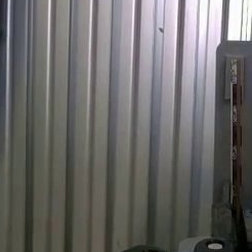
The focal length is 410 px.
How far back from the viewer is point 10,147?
0.414 m

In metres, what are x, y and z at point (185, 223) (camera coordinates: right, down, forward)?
(0.056, 0.089, 0.378)

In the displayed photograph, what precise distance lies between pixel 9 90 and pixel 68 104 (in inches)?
2.26

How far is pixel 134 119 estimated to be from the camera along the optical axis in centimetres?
37.7

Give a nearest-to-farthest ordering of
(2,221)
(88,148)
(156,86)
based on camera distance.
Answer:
(156,86) → (88,148) → (2,221)

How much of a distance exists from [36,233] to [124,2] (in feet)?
0.764

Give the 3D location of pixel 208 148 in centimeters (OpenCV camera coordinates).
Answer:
(7.4, 2.1, 36.2)

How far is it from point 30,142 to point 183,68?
0.535 feet

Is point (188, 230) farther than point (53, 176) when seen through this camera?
No

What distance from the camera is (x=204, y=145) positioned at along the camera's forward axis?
363 millimetres

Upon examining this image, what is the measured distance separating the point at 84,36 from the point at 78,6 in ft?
0.094

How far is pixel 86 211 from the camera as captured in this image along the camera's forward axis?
40.2 cm

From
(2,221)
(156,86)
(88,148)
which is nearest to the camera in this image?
(156,86)

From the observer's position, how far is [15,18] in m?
0.392

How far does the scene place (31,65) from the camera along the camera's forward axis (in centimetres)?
39.6

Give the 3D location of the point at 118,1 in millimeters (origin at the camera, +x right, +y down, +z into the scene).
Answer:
(-7, -113, 368)

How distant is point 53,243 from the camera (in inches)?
16.34

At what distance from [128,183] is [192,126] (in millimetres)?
80

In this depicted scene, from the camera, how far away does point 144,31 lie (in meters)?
0.362

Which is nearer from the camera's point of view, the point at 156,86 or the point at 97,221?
the point at 156,86

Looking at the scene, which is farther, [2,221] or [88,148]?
[2,221]

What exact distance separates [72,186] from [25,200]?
0.048 m

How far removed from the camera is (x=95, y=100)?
15.10 inches
